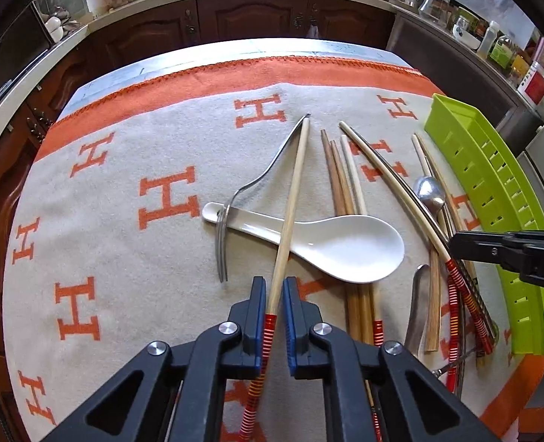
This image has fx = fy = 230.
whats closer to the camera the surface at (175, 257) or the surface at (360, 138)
surface at (175, 257)

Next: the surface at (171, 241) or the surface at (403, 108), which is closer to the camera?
surface at (171, 241)

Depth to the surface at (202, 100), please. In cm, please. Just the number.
20.7

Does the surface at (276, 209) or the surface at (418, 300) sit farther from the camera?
surface at (276, 209)

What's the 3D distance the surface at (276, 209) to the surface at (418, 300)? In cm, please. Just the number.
10.3

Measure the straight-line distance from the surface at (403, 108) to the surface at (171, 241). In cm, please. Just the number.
29.4

